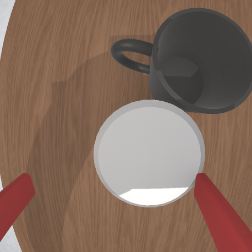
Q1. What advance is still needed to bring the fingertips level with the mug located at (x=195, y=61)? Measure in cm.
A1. 12.3 centimeters

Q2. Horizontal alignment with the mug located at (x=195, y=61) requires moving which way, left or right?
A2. Right

